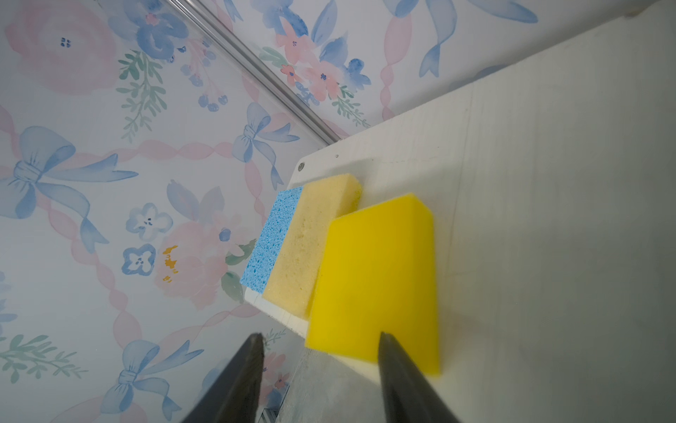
For alignment with the bright yellow sponge at <374, 279>, is a left correction of the hand required? (Y/N)
N
What's the forward offset of the bright yellow sponge at <374, 279> from the fingertips along the tool axis, in m?
0.039 m
